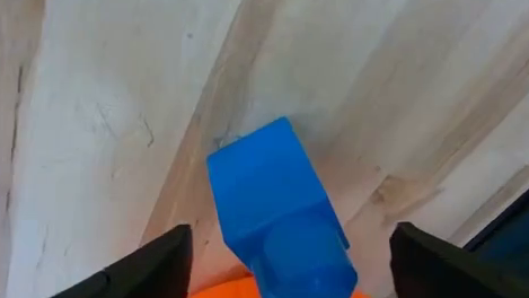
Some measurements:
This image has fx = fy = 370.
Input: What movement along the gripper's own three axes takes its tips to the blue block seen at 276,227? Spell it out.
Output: Left zero centimetres / up one centimetre / back one centimetre
